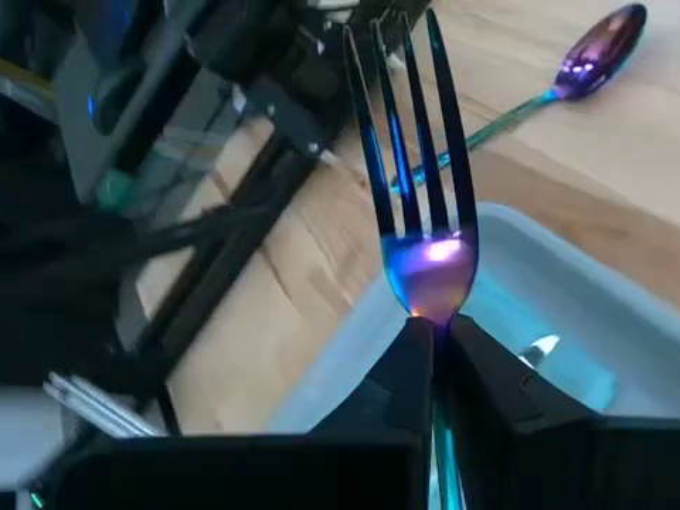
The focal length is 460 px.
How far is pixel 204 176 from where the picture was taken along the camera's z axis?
2.026 ft

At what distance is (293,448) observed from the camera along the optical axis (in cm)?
3.4

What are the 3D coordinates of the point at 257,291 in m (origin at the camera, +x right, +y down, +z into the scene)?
(-0.080, 0.036, 0.463)

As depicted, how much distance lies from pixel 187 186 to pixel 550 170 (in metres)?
0.493

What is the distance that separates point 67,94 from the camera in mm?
1008

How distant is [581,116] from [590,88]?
1.8 cm

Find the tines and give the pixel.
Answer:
(394, 125)

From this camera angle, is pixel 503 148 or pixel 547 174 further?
pixel 503 148

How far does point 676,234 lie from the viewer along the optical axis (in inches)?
8.77

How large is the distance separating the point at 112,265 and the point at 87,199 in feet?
1.192

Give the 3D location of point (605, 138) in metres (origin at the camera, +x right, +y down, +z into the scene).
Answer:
(0.163, -0.072, 0.265)

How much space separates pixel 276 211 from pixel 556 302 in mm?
295

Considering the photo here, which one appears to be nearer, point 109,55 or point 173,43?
point 173,43

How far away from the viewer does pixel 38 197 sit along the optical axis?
8.506ft

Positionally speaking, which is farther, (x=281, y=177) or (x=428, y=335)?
(x=281, y=177)

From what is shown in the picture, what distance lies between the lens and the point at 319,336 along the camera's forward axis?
1.259ft

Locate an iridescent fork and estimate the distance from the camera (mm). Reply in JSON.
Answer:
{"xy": [434, 269], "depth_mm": 105}

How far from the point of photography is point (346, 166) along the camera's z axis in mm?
430

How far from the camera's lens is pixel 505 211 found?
274mm
